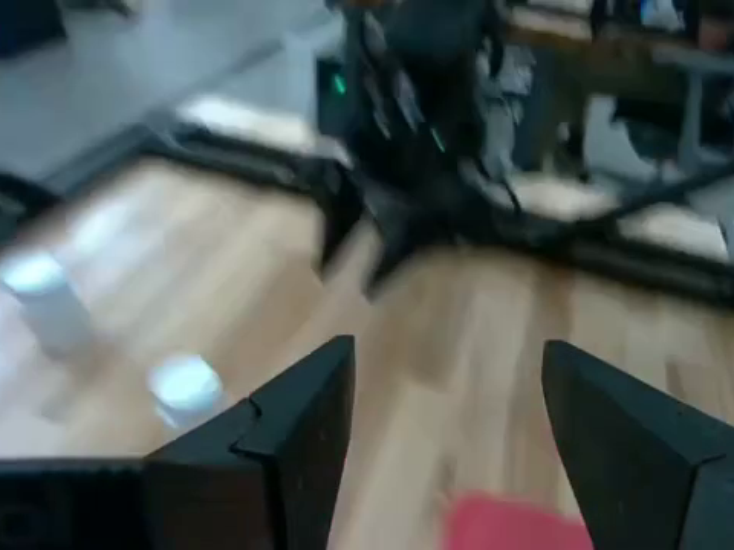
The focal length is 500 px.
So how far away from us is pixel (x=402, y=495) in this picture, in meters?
approximately 0.338 m
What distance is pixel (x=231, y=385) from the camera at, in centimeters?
approximately 40.3 cm
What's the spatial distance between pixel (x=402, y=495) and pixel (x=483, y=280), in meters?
approximately 0.242 m
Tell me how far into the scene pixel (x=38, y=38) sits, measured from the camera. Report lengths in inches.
approximately 120.4 in
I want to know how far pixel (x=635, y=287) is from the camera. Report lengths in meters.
approximately 0.505 m
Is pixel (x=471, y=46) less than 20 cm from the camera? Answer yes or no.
no
